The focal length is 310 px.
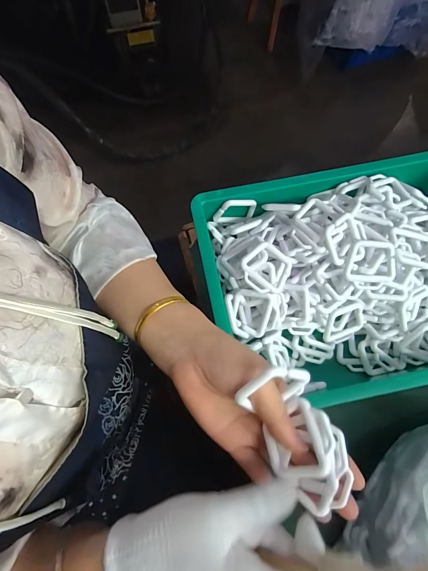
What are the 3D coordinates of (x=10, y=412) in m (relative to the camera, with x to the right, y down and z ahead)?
(-0.125, 0.078, 0.189)

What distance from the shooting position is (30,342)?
0.191 metres

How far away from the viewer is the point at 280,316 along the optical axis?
13.90 inches

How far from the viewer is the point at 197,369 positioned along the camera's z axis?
0.250m

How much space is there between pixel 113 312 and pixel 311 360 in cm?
24.0

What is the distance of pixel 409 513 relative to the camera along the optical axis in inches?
10.00

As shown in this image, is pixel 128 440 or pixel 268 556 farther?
pixel 128 440

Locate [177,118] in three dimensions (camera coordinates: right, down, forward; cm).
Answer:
(-16.5, -76.1, 143.9)

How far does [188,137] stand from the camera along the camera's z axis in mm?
1475

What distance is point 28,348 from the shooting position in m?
0.190

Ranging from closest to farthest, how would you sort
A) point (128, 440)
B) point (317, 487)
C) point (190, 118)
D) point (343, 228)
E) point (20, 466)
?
point (20, 466), point (317, 487), point (343, 228), point (128, 440), point (190, 118)

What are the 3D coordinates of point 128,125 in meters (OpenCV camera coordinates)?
(-0.389, -0.724, 1.422)

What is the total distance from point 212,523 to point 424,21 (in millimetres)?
2107

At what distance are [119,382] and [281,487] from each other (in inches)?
8.07

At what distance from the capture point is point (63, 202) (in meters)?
0.269

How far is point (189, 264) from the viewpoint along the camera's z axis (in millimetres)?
447

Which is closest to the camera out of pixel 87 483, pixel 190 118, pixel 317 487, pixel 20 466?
pixel 20 466

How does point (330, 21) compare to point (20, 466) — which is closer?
point (20, 466)

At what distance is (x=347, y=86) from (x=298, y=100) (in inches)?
8.95

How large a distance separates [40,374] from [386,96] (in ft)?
6.162

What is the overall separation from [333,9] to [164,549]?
169.7cm

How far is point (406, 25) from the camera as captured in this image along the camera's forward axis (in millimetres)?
1461

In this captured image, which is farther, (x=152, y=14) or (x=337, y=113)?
(x=337, y=113)
